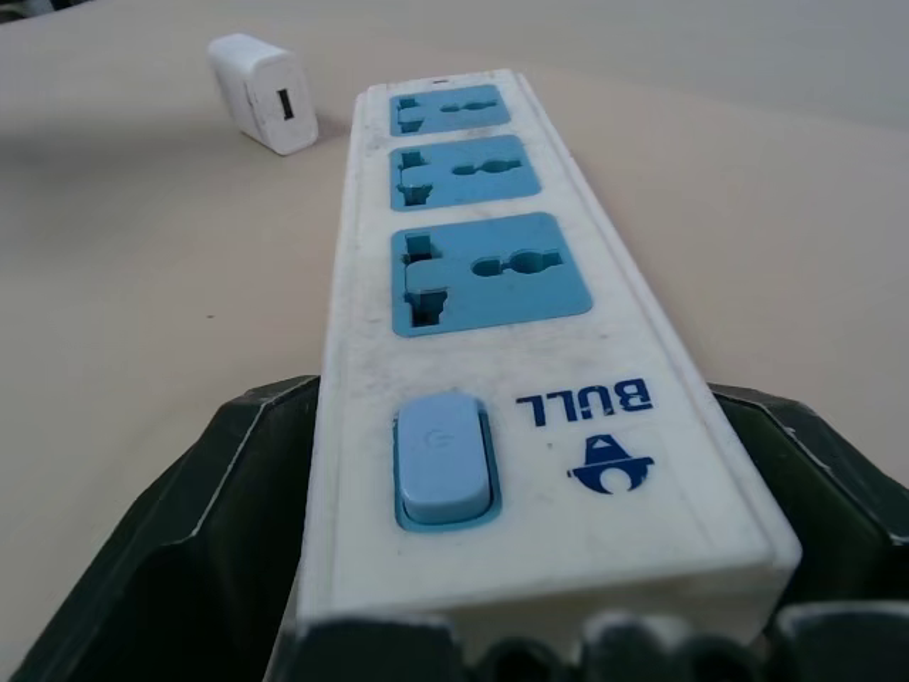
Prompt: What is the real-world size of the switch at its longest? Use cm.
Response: 1.6 cm

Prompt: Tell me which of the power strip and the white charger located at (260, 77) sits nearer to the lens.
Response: the power strip

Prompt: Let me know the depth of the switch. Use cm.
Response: 6.6 cm

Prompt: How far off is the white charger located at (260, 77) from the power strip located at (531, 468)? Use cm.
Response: 20.2 cm

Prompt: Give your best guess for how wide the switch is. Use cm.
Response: 1.0 cm

